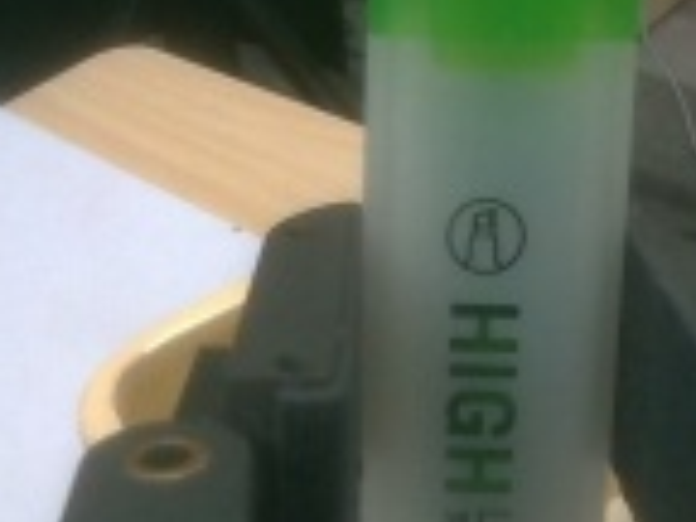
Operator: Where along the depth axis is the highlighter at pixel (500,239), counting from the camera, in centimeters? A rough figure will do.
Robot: The distance between the lens and the highlighter at pixel (500,239) is 9cm.
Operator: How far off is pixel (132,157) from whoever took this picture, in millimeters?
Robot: Along the camera's viewing axis, pixel (132,157) is 472mm out.
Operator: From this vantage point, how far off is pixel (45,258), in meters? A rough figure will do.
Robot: Pixel (45,258) appears at a camera distance of 0.40m.
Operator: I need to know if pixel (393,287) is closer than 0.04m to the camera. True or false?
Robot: false
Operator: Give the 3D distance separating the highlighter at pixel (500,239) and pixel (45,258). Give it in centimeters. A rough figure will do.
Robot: Measured in 3D, the distance from the highlighter at pixel (500,239) to pixel (45,258) is 33cm.
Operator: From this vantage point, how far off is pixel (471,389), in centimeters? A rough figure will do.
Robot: Pixel (471,389) sits 9cm from the camera.
